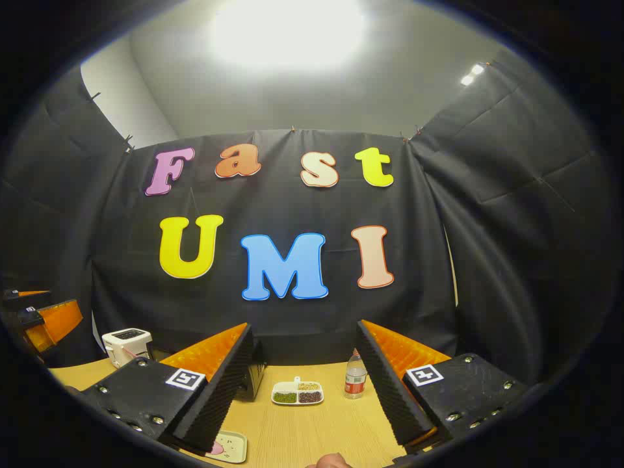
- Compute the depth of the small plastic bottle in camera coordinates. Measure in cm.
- Roughly 43.3 cm from the viewpoint.
